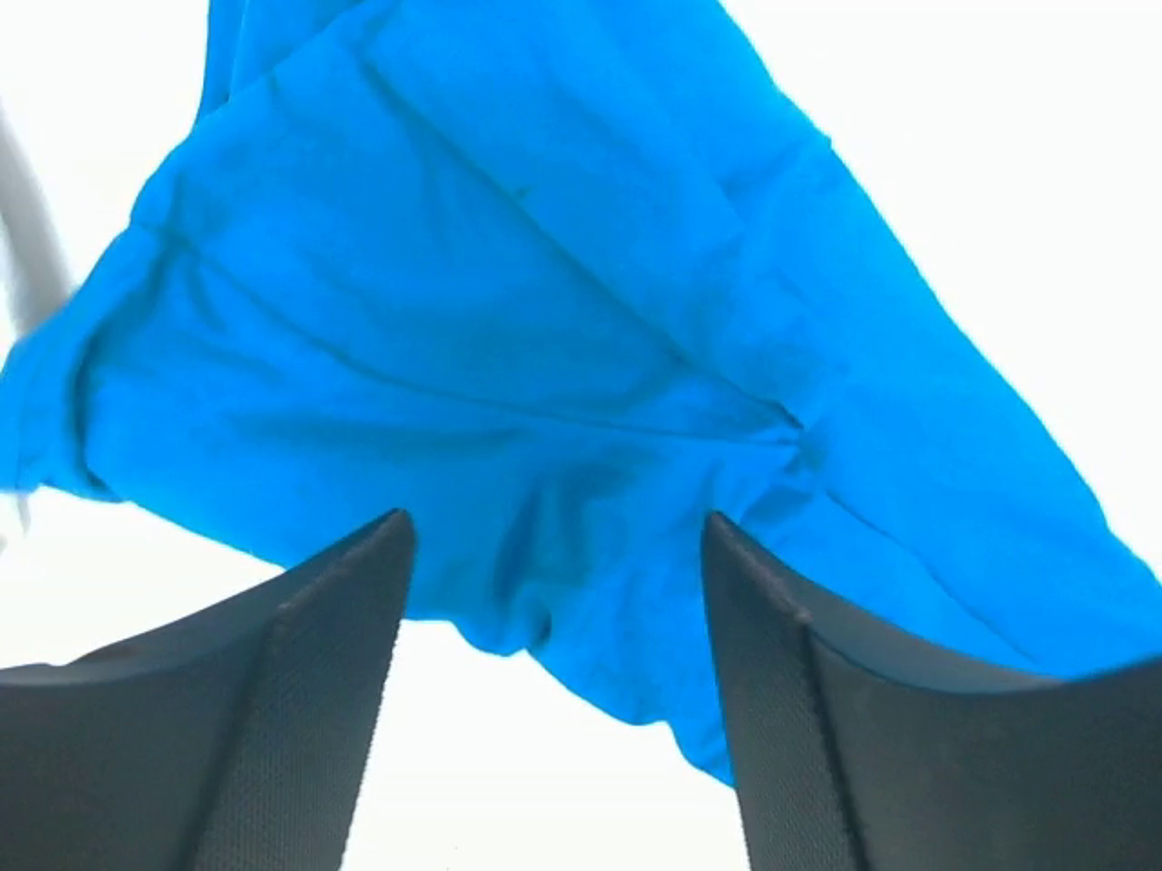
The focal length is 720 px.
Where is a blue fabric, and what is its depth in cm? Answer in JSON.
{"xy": [514, 271], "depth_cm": 21.1}
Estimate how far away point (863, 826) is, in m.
0.067
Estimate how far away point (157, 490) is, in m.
0.197
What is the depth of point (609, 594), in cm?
24.2
